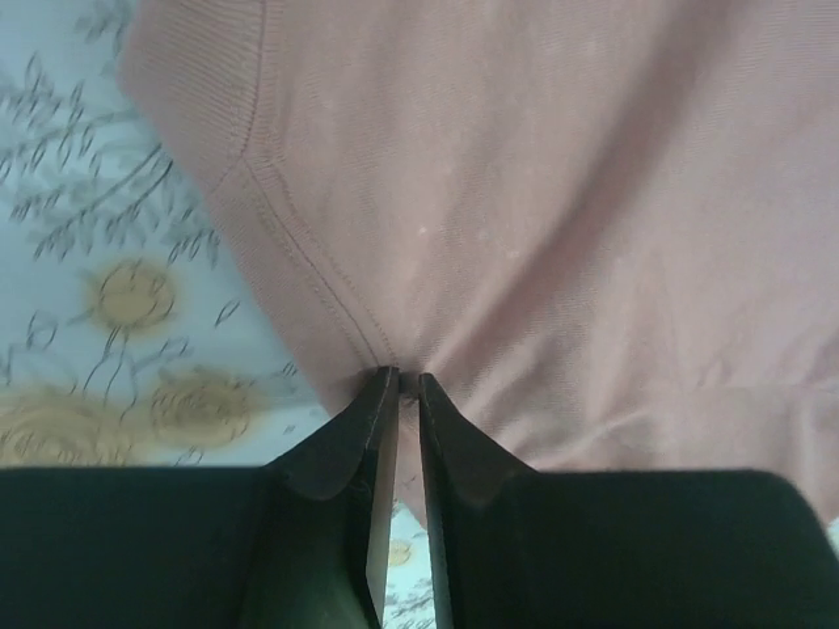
L/R of the pink t-shirt near (551, 197) w.r.t. gripper: right
